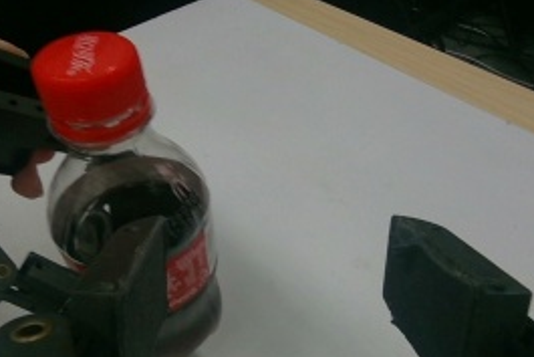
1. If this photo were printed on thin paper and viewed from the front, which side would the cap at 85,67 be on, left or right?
Left
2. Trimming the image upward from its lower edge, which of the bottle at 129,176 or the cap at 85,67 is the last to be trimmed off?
The cap
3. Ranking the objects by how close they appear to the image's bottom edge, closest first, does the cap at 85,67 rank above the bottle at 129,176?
No
